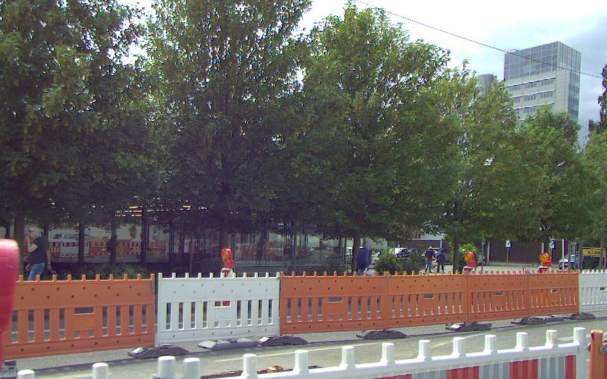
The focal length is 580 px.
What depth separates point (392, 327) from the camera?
11299mm

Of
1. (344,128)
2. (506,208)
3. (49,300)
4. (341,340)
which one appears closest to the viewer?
(49,300)

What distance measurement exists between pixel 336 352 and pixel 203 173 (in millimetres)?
9058

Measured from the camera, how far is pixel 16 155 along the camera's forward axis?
36.2ft

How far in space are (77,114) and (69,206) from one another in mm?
2208

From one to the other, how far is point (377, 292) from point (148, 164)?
8547 mm

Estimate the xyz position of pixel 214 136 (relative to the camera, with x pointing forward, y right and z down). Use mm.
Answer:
(15661, -2422, -1368)

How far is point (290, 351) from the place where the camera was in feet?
27.5

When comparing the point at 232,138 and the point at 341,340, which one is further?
the point at 232,138

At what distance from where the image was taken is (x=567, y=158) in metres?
30.2

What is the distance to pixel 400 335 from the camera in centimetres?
1022

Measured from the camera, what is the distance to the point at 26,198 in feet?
45.8

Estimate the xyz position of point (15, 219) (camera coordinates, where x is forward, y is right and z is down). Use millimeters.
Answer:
(14236, -7509, 710)

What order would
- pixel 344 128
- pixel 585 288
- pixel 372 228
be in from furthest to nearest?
pixel 372 228
pixel 344 128
pixel 585 288

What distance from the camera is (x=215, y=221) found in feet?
57.0

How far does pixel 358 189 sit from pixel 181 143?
696cm

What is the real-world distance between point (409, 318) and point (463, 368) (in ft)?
10.0

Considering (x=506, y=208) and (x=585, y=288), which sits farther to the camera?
(x=506, y=208)

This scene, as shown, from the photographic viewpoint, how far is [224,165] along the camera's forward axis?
57.8 ft

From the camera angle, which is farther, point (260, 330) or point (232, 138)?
point (232, 138)

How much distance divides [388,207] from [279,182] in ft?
20.2

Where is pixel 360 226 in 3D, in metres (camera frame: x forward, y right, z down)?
(22.31, 2.09, 1.37)

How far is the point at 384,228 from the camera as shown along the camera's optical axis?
71.1 feet
